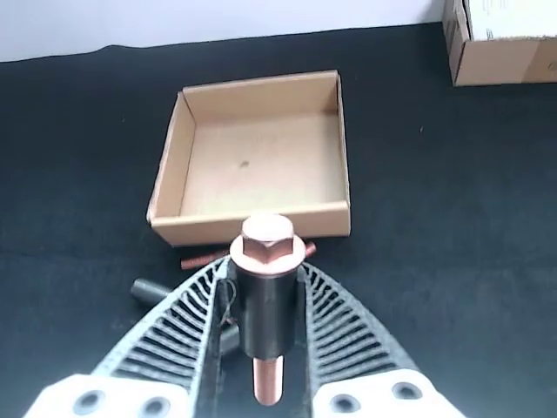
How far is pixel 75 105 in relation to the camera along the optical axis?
1.596ft

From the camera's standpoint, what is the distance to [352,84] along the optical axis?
1.395 feet

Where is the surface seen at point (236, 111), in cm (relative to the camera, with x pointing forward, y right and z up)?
(40.8, -3.9, 9.4)

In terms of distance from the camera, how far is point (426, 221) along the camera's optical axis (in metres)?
0.320

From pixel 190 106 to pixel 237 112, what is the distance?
0.048m

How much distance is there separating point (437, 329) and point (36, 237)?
0.364 meters

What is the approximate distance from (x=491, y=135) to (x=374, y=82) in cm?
12.8

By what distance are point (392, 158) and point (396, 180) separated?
0.025 metres

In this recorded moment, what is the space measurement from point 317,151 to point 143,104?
0.224 metres

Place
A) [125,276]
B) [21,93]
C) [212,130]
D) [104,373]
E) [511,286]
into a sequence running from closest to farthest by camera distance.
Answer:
[104,373] < [511,286] < [125,276] < [212,130] < [21,93]

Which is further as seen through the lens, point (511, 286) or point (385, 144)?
point (385, 144)

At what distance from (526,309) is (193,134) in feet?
1.070

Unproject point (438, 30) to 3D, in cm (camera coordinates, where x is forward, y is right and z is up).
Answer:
(44.5, 18.4, 19.2)

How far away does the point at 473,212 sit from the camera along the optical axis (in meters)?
0.316

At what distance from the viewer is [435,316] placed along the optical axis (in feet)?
0.915

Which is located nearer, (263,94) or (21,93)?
(263,94)

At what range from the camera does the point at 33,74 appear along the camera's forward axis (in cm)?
54.4

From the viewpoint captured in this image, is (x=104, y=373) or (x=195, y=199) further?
(x=195, y=199)

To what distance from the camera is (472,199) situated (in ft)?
1.058

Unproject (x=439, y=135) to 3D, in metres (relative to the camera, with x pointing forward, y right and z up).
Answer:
(0.365, 0.152, 0.062)

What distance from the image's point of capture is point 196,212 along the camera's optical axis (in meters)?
0.361

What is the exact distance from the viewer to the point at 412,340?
27.3cm

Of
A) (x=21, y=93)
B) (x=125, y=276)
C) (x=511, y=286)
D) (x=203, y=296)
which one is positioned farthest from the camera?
(x=21, y=93)
